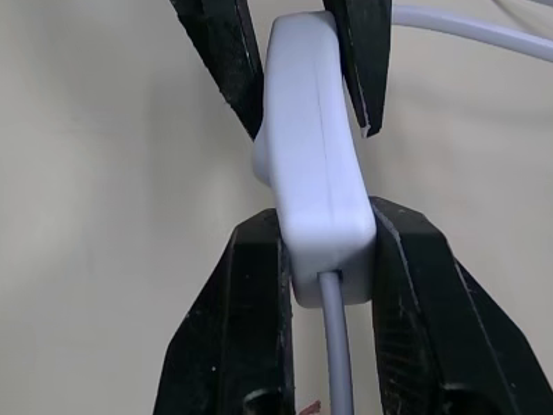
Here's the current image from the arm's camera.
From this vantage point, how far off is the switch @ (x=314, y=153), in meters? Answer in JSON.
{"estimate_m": 0.087}
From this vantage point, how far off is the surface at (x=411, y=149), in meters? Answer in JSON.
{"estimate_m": 0.204}
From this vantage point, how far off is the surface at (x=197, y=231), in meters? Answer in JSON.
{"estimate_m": 0.180}
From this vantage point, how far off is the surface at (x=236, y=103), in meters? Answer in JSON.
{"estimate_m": 0.112}
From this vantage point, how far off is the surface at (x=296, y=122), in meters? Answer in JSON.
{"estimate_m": 0.090}
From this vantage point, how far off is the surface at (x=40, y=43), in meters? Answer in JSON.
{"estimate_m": 0.216}
